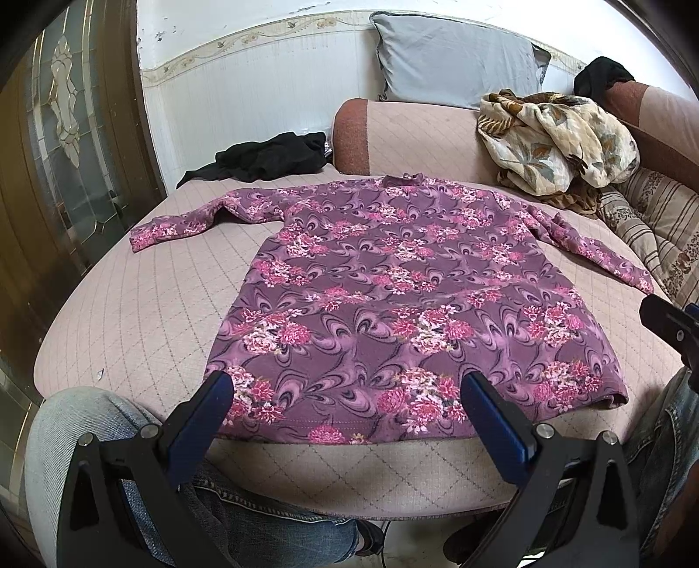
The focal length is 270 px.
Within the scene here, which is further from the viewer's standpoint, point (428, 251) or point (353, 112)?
point (353, 112)

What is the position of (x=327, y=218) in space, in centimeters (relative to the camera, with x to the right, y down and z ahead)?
(-2.9, -11.2, 40.3)

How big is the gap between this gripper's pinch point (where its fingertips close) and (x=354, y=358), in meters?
0.07

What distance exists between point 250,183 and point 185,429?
682 millimetres

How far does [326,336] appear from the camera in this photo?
0.22m

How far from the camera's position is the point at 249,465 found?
0.490 ft

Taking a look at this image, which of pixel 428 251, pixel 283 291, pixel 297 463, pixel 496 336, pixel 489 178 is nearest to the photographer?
pixel 297 463

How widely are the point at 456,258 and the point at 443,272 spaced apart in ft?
0.14

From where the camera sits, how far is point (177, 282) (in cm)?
30.1

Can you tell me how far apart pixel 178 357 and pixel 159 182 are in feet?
3.54

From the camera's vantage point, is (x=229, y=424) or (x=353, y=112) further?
(x=353, y=112)

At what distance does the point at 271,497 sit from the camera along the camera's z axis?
0.14 metres

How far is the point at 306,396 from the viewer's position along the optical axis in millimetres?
177

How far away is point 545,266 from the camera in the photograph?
0.959 ft

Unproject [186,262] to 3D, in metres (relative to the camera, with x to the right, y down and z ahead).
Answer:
(-0.234, -0.043, 0.344)

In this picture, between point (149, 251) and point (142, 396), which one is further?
point (149, 251)

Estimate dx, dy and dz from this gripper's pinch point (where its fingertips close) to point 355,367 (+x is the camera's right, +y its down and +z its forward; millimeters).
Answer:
(7, 20, 59)

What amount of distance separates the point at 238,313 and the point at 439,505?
22.3 cm

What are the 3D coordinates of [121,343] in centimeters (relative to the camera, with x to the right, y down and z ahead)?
(-25.1, 5.7, 21.8)

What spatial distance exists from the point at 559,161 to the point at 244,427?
30.99 inches

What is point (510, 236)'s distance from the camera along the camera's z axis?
1.194 feet

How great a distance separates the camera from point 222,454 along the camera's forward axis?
0.497ft

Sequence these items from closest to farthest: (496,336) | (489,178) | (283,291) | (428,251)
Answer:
(496,336)
(283,291)
(428,251)
(489,178)

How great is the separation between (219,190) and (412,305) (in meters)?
0.61

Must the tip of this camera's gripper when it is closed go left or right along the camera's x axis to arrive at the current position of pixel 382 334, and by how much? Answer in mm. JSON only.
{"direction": "right", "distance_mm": 27}

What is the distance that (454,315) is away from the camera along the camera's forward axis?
0.711 ft

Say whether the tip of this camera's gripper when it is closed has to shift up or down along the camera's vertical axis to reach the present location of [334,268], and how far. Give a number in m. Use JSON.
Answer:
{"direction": "up", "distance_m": 0.063}
